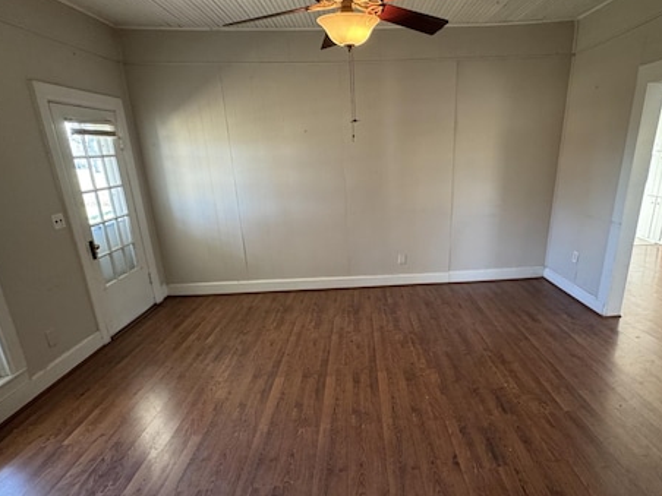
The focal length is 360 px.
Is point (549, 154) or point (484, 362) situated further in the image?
point (549, 154)

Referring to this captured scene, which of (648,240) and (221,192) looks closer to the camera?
(221,192)

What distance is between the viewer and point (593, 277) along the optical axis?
10.8 feet

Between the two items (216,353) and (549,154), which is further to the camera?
(549,154)

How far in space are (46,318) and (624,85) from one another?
193 inches

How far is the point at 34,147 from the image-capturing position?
291cm

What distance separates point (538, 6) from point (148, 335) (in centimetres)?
465

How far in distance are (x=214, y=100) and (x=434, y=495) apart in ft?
12.7

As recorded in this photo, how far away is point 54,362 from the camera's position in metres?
2.95

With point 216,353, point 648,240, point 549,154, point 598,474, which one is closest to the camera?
point 598,474

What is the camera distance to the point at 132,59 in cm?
391

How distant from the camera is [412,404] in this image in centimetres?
228

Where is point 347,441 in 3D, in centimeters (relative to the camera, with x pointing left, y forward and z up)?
(-11, 205, -112)

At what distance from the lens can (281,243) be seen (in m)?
4.27

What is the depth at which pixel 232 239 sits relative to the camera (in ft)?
14.1

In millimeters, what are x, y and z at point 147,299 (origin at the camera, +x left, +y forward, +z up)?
(1907, 4142, -565)

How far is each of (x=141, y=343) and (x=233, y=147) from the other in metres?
2.11

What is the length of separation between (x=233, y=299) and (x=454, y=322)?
8.14ft

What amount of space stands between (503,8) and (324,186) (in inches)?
93.6

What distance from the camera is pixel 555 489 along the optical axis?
159cm

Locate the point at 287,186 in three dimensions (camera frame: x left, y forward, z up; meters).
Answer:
(0.43, 4.10, 0.66)

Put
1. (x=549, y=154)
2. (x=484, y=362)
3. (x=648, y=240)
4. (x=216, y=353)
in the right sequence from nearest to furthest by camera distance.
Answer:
(x=484, y=362), (x=216, y=353), (x=549, y=154), (x=648, y=240)

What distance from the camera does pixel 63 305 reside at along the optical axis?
3068 millimetres
